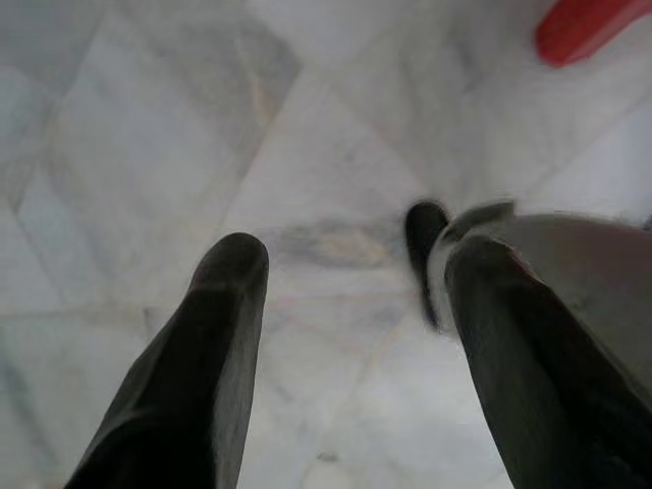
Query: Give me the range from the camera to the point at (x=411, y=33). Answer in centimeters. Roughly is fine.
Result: approximately 59 cm
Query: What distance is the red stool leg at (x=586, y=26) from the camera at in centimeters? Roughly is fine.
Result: approximately 49 cm
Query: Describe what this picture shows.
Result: Two dark gripper fingers reach over a pale, marble-patterned floor, with a blurry grey-white object and a small black item near the right finger and part of a red object at the top right.
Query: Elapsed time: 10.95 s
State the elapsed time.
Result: 10.95 s
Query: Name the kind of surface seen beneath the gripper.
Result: A pale, marble-like tiled floor
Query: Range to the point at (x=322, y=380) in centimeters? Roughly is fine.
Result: approximately 66 cm
